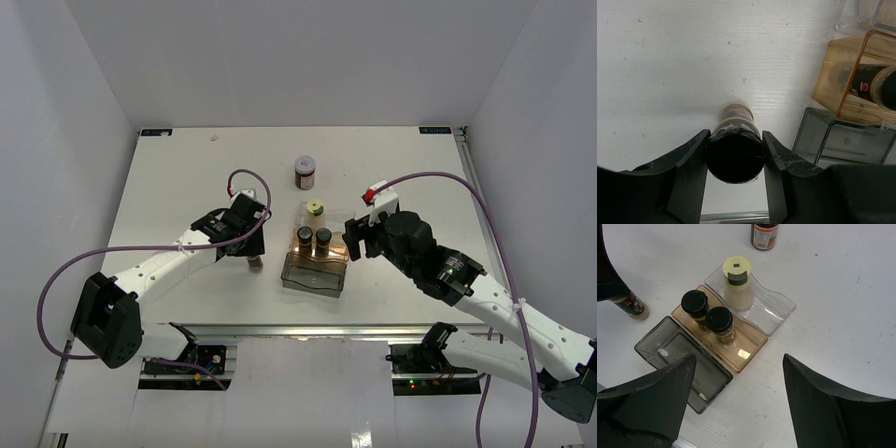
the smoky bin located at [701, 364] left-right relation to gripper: left
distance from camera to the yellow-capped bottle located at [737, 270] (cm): 29.1
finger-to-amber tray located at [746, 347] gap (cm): 22.3
